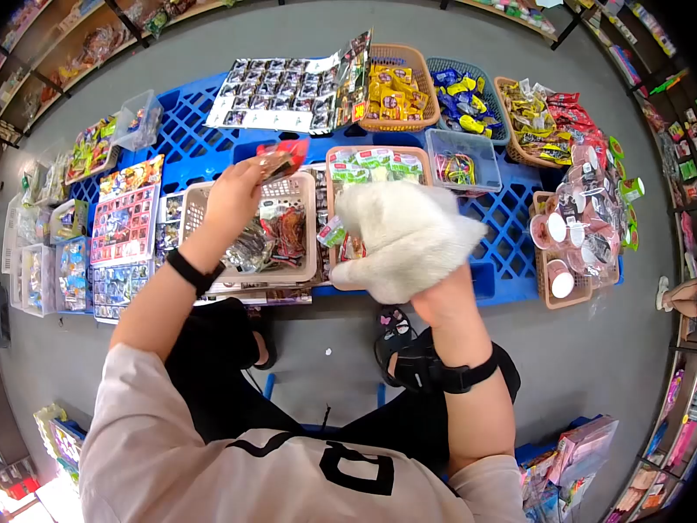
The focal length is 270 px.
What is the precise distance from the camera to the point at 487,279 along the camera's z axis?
0.683 metres

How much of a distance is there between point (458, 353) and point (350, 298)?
22.83 inches

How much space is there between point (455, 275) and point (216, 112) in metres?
0.848

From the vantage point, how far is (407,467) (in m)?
0.225

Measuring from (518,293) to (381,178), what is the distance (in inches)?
20.99

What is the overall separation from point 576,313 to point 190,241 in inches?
42.39

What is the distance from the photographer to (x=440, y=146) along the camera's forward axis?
0.701 m

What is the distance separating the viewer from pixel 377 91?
26.53 inches

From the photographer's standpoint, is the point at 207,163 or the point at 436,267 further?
the point at 207,163

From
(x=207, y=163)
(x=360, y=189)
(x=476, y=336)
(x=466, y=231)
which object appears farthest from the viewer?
(x=207, y=163)

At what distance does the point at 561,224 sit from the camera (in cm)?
54.4

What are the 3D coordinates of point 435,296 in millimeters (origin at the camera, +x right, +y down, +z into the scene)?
(75, 29, 220)

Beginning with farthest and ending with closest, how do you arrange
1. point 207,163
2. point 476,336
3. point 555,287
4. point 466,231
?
1. point 207,163
2. point 555,287
3. point 476,336
4. point 466,231

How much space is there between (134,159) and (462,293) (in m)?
1.039

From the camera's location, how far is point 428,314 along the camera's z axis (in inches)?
9.78

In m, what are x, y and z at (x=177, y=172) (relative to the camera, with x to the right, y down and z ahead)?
(-0.518, -0.282, 0.669)

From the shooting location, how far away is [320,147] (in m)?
0.708

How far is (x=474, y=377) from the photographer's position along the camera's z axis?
24.0 centimetres

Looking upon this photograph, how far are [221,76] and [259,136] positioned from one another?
33.8 centimetres

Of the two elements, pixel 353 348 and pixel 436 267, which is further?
pixel 353 348

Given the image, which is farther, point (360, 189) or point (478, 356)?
point (360, 189)

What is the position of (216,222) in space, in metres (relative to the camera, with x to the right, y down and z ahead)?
(-0.167, -0.052, 0.310)

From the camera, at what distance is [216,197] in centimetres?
32.1
